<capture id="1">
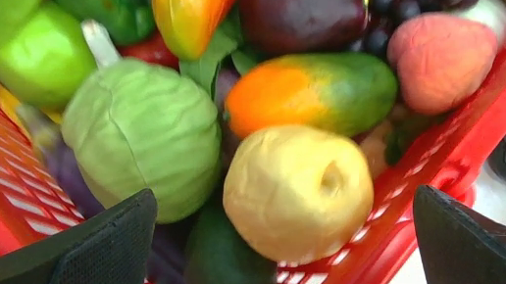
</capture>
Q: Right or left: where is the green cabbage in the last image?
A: left
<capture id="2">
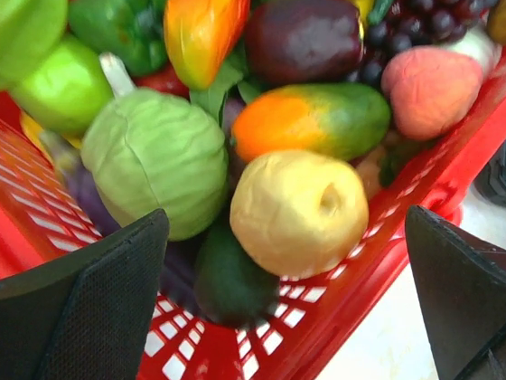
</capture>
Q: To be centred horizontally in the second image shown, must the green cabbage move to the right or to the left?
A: right
